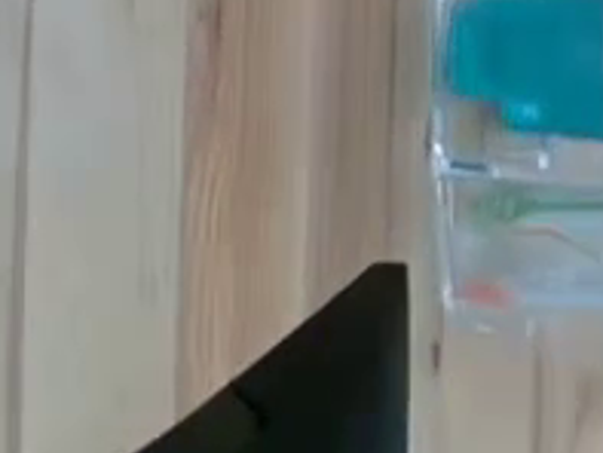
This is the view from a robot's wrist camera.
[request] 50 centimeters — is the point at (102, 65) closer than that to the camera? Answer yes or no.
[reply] Yes.
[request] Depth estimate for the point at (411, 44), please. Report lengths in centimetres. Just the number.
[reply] 33.2
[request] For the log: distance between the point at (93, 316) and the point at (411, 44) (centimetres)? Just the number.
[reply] 13.6
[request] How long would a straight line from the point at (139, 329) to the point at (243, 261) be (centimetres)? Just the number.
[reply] 3.7
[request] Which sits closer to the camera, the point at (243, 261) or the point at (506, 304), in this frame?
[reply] point at (243, 261)
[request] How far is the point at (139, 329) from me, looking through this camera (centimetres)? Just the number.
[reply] 28.8
